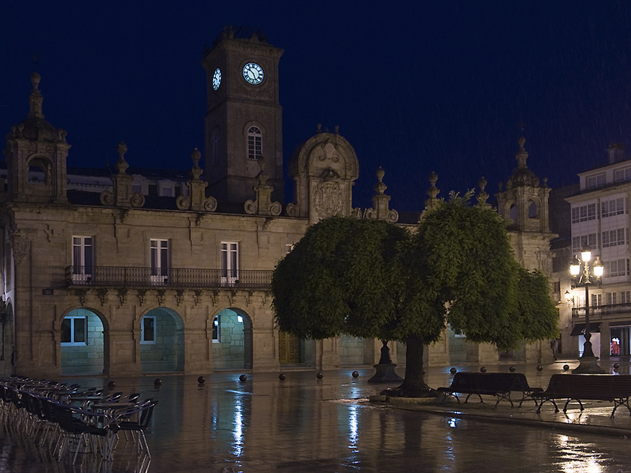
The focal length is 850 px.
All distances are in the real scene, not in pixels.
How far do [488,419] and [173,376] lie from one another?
2475cm

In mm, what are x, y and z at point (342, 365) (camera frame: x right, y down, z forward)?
(1478, 7061, 46559)

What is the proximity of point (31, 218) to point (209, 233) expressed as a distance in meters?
8.89

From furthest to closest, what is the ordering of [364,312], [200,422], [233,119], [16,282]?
1. [233,119]
2. [16,282]
3. [364,312]
4. [200,422]

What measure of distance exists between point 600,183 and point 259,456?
54.0 metres

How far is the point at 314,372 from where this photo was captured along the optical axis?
41442 millimetres

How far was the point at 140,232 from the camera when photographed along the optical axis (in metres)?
41.7

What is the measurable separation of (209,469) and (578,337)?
178ft

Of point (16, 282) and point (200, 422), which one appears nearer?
point (200, 422)

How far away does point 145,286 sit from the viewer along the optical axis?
40661 mm

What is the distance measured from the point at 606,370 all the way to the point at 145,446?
92.3 ft

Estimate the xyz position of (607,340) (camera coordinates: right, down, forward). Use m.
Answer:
(20.22, 7.18, 59.16)

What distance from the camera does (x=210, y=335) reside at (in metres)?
42.2

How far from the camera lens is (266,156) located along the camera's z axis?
50492 millimetres

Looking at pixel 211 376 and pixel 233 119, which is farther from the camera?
pixel 233 119

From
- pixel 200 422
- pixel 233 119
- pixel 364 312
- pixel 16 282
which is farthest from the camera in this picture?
pixel 233 119

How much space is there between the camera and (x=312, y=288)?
21.4 meters

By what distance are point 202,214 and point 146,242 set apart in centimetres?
313

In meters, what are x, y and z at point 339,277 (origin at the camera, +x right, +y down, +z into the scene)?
(0.61, 1.04, 21.50)

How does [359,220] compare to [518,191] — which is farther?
[518,191]

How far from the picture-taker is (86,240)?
40742mm

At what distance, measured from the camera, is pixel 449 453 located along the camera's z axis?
12579 mm

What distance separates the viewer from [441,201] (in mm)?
20941
